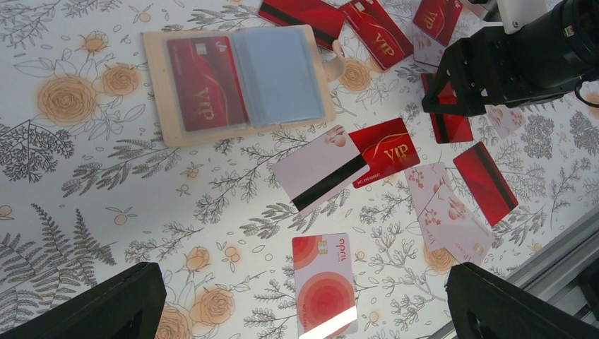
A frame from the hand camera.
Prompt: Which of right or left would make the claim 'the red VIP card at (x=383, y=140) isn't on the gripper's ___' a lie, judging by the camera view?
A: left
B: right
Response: B

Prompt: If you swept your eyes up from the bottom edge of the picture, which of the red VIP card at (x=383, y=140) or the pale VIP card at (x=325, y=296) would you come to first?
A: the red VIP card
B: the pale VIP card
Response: B

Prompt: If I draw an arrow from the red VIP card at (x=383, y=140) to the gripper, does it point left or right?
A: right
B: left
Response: B

